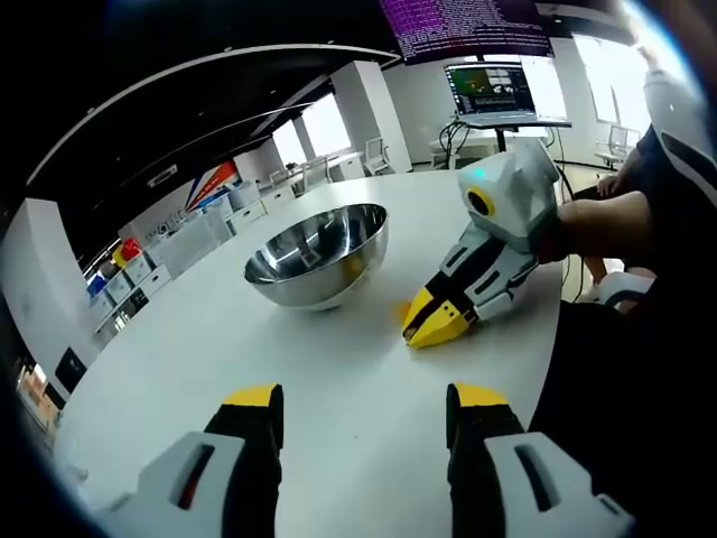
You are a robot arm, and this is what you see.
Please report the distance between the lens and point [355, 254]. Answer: 0.227m.
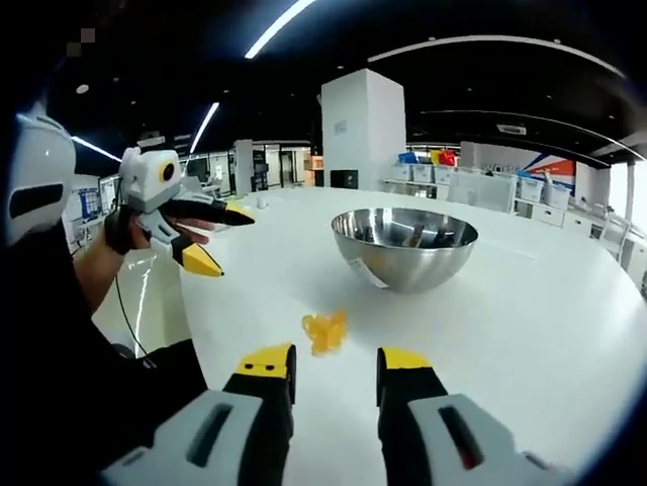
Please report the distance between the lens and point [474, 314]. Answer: 0.220m.
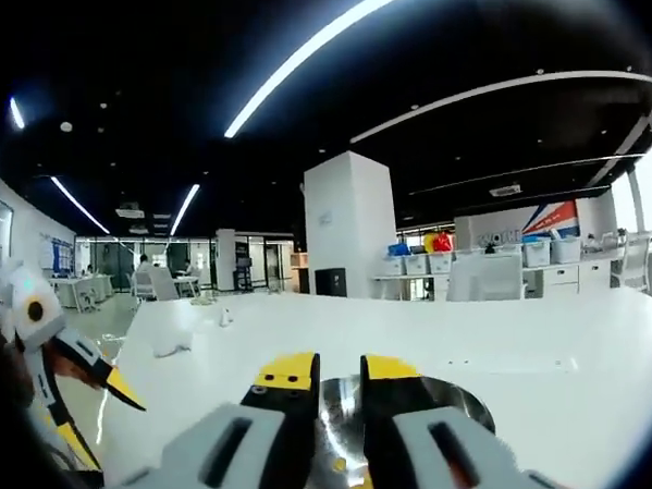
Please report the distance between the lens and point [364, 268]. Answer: 2.976m.
